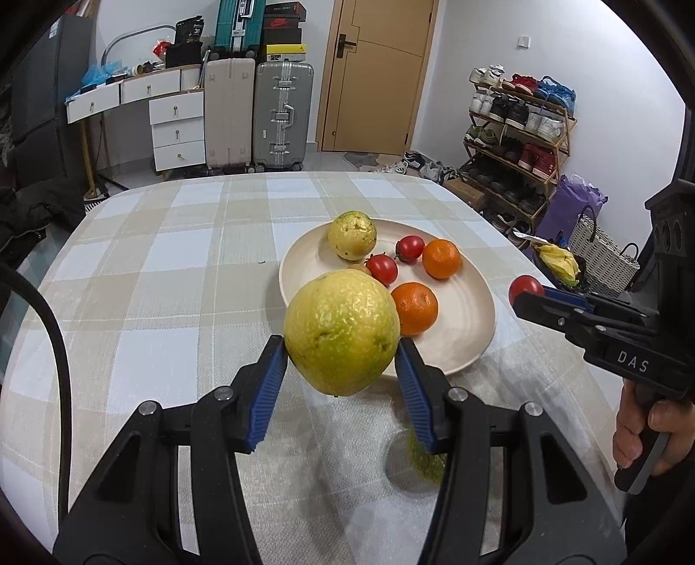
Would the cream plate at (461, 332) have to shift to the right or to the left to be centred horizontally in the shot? left
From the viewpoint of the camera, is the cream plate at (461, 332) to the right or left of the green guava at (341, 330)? right
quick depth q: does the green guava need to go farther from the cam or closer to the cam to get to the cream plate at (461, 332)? farther
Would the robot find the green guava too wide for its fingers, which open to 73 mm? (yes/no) no
